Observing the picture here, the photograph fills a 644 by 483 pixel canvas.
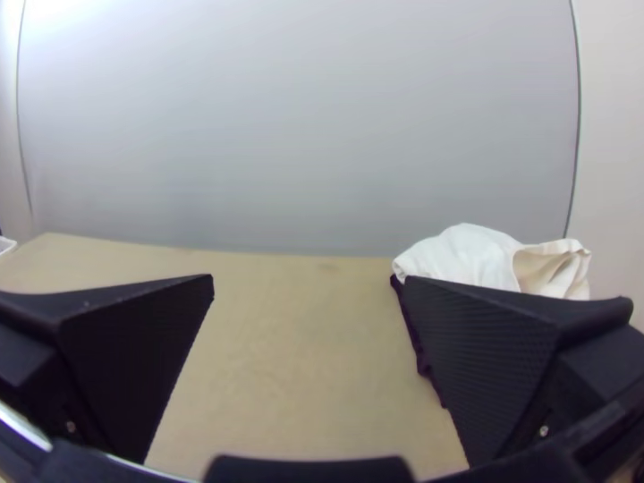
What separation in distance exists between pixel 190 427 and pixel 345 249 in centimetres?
53.1

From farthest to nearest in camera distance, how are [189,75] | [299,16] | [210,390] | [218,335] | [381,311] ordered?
[189,75] > [299,16] > [381,311] > [218,335] > [210,390]

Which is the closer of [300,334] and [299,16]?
[300,334]

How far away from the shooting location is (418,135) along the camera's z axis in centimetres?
59.1

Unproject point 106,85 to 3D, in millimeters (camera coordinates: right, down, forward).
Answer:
(-601, -416, 616)

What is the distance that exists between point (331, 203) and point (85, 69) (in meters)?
0.838

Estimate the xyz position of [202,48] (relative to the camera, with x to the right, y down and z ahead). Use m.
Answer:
(-0.273, -0.434, 0.561)

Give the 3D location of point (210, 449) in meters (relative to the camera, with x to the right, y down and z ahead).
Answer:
(-0.099, 0.197, 0.223)

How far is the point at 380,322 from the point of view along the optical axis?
40.4 cm

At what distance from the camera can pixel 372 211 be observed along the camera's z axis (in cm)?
66.9

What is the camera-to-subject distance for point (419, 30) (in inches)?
19.57

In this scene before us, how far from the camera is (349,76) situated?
55.9 centimetres

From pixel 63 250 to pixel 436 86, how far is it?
976mm

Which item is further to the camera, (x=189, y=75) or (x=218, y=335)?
(x=189, y=75)

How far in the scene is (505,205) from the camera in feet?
2.043

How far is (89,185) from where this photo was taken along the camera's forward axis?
74.7cm

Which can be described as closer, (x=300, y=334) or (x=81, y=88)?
(x=300, y=334)

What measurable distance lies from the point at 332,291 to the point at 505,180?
0.468m

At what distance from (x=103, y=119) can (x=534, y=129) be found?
112.0cm

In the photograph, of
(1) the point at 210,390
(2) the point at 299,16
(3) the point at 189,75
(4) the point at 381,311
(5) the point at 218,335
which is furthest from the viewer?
(3) the point at 189,75

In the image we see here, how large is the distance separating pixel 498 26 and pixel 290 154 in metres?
0.561

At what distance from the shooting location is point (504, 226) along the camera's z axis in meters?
0.643

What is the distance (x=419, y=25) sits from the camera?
1.612ft
